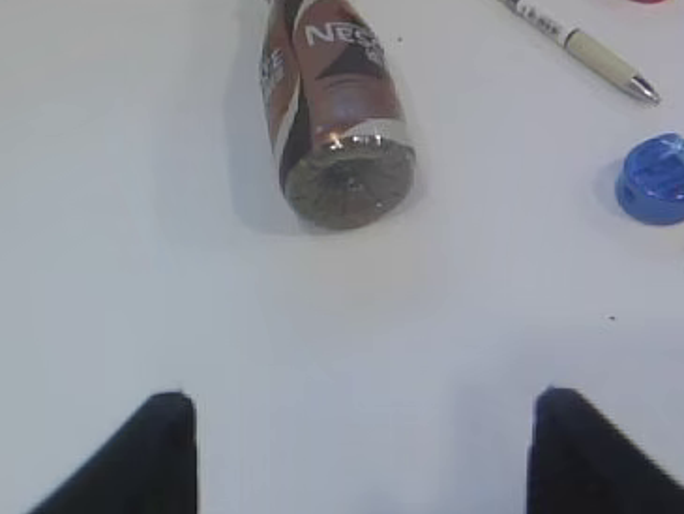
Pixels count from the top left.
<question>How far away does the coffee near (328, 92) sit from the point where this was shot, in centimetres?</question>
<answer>36.7cm</answer>
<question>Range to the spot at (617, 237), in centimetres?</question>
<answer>39.7cm</answer>
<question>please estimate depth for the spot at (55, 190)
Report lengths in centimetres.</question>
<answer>41.3cm</answer>
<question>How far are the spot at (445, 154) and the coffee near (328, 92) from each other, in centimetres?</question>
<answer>7.9cm</answer>
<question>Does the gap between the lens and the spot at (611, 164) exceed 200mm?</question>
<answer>Yes</answer>
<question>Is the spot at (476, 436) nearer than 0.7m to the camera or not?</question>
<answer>Yes</answer>
